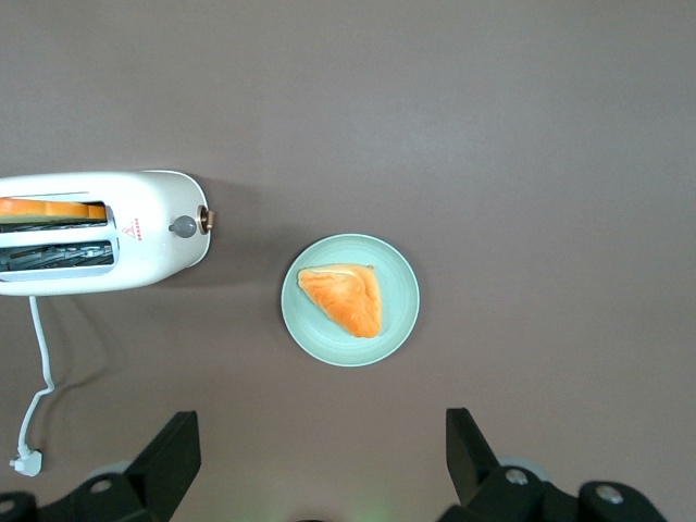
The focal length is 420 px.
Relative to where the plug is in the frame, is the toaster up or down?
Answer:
up
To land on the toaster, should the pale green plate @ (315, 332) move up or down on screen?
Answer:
up
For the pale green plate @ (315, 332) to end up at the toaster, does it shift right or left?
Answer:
left
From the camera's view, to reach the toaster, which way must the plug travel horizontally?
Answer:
right
